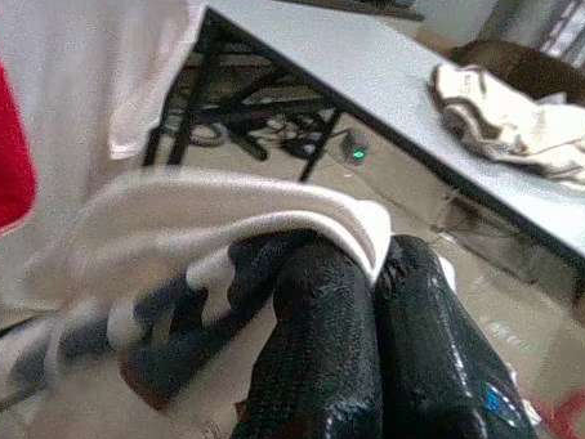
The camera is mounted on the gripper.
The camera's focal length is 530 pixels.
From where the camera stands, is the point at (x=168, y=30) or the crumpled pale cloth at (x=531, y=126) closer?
The point at (x=168, y=30)
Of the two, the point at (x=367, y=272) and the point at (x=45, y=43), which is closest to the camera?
The point at (x=367, y=272)
